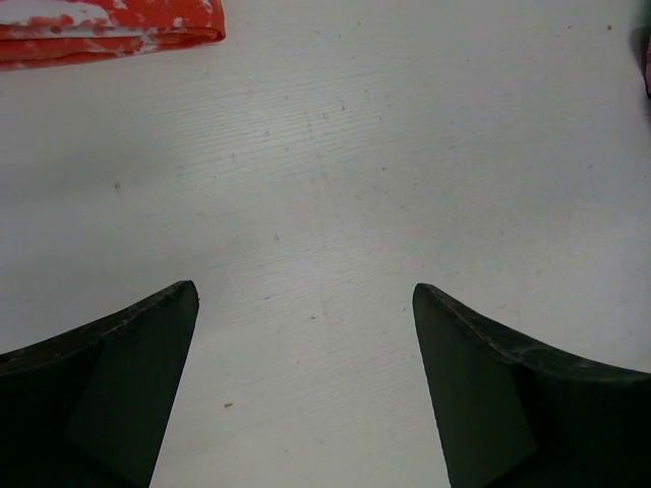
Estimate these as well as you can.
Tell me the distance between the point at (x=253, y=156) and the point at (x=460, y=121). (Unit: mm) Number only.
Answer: 197
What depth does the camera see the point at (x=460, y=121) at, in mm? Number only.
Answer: 370
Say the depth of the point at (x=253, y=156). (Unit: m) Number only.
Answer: 0.312
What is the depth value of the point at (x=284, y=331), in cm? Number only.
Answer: 35.2
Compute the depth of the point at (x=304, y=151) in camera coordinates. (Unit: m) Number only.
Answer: 0.325
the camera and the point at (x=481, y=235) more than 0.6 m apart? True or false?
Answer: false
